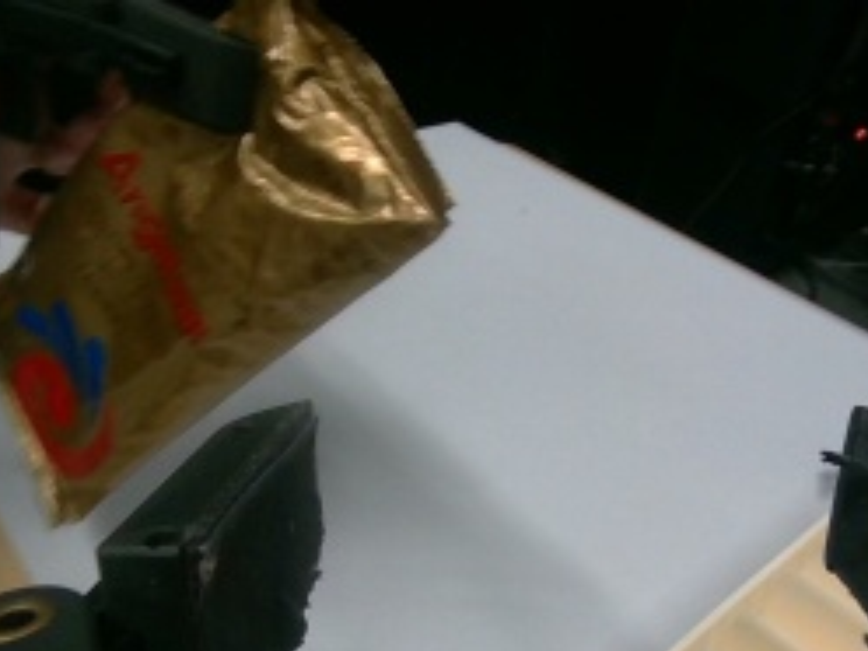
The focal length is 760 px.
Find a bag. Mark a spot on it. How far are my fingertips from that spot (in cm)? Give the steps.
Where the fingertips would meet: pixel (558, 478), depth: about 11.2 cm
Bag: pixel (176, 264), depth: about 22.8 cm
Ahead = object depth - fingertip depth = 22.8 - 11.2 = 11.6 cm
Right of the fingertips: about -10.6 cm
Down from the fingertips: about -5.6 cm
Distance = sqrt(ahead^2 + right^2 + down^2) = sqrt(11.6^2 + (-10.6)^2 + (-5.6)^2) = 16.7 cm
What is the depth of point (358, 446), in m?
0.39
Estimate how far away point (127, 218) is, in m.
0.23
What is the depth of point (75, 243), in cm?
24.8
